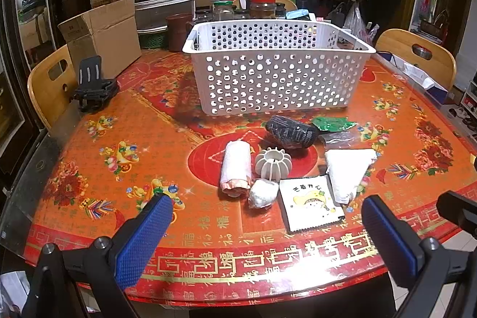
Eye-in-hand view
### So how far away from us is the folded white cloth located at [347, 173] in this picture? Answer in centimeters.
The folded white cloth located at [347, 173] sits about 25.5 cm away.

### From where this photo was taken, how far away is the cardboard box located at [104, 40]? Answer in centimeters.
About 41.0 cm from the camera.

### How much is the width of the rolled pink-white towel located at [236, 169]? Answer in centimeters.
Just about 3.5 cm.

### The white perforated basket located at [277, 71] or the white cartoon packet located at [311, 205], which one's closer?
The white cartoon packet is closer to the camera.

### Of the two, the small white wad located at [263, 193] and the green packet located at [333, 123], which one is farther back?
It's the green packet.

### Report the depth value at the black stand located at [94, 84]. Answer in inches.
Looks like 14.0 in.

